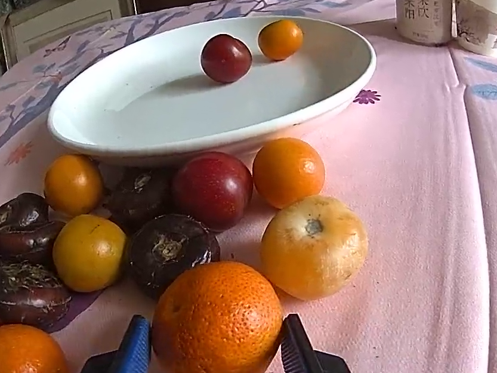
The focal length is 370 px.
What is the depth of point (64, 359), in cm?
13.4
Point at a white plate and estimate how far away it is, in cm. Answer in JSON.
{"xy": [147, 104], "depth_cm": 29.3}
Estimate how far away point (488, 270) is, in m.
0.131
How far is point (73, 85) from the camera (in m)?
0.294
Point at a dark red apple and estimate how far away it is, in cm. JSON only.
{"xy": [213, 185], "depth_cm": 16.5}
